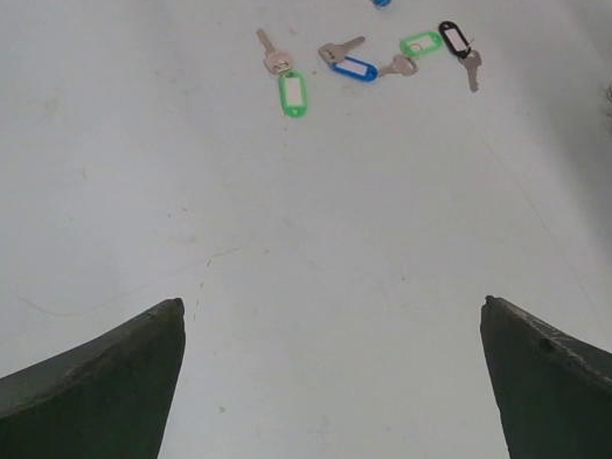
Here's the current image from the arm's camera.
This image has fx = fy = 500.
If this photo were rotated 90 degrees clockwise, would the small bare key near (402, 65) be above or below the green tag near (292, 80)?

Below

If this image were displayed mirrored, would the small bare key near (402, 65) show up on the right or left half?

Left

